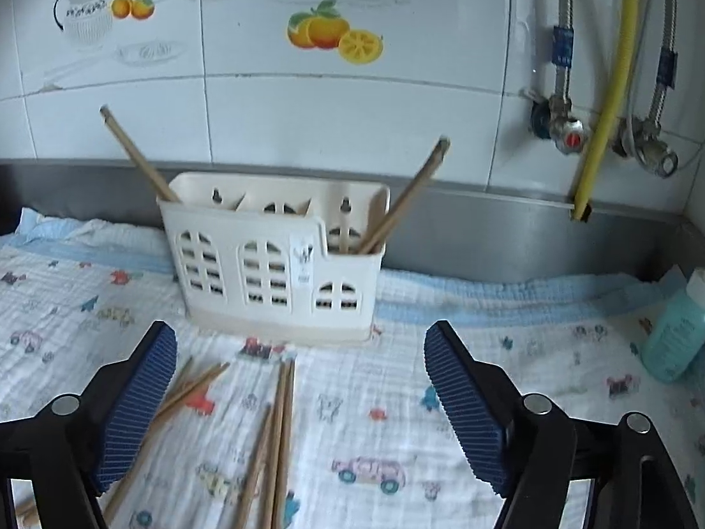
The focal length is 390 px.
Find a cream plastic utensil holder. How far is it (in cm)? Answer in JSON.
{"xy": [261, 249], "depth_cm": 31.6}
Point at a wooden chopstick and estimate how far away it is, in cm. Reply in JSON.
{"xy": [258, 462], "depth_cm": 25.1}
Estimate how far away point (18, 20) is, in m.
0.418
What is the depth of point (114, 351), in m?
0.348
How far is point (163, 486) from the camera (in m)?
0.233
